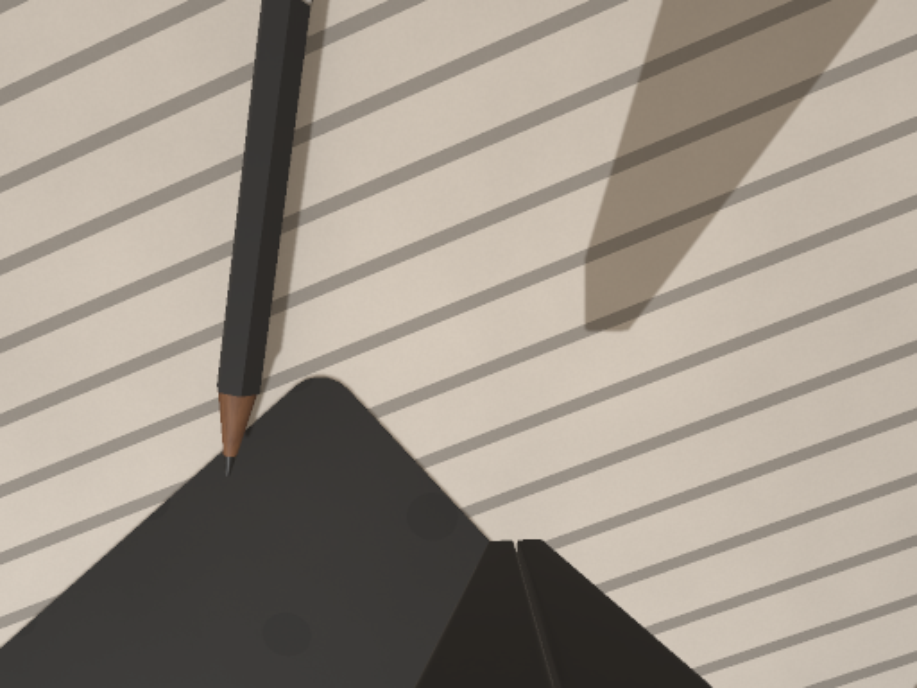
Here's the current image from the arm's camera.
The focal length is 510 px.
> To aim at the pencil, must I shift up or down in what my camera sees?
up
> Find the gripper displacement, left-right and up-down in the camera view, that aligns it with the surface at [42, 366]. Measure in millimeters. Roughly is fine.
107 mm left, 34 mm up
> How far off is the surface at [647, 506] from the hand's fingertips? Measure in millimeters. Roughly is fine.
approximately 45 mm
> What advance is still needed to bring the fingertips level with the surface at [42, 366]? Measure in millimeters. Roughly is fine.
approximately 31 mm
> As viewed from the wrist camera, by how much is the surface at [42, 2] above or below the gripper's line? Measure in millimeters. Roughly is fine.
110 mm up
> What's the remaining forward stroke to the pencil? Measure in millimeters. Roughly is fine.
approximately 20 mm
